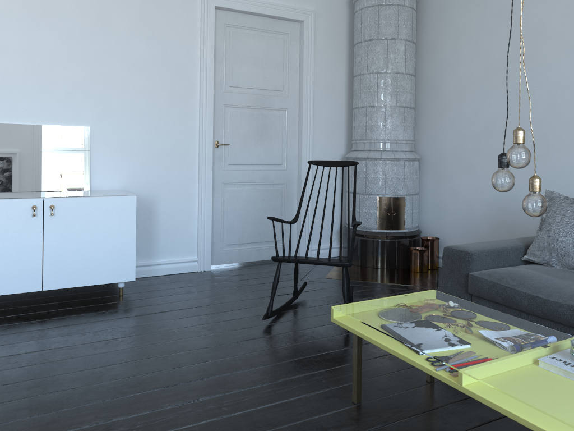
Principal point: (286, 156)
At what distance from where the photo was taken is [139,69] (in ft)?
13.4

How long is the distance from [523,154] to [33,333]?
2731 mm

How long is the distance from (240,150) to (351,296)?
182cm

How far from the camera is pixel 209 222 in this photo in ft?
14.4

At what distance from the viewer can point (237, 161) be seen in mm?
4594

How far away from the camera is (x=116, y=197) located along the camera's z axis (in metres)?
3.48

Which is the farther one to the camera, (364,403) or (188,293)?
(188,293)

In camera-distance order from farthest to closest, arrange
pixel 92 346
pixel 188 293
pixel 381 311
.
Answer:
pixel 381 311 → pixel 188 293 → pixel 92 346

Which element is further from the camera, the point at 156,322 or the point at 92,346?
the point at 156,322

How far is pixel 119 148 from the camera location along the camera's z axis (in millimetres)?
4027

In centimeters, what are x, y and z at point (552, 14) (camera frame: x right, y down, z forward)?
(200, -107, 373)

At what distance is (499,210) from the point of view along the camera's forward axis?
13.5 feet

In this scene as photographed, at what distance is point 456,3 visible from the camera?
4.54 metres

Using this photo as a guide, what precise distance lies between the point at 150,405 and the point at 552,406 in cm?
927

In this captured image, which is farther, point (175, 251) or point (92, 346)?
point (175, 251)

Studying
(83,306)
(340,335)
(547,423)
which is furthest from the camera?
(83,306)

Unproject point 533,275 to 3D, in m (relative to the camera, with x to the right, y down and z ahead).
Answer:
(1.38, 0.67, 2.76)

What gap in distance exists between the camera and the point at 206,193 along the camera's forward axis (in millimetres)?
4364

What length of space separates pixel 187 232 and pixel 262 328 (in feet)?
5.17

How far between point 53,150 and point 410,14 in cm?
335

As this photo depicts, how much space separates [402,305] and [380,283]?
6.32m

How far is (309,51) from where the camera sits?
4866 mm

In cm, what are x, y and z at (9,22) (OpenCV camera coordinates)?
(-205, -99, 364)
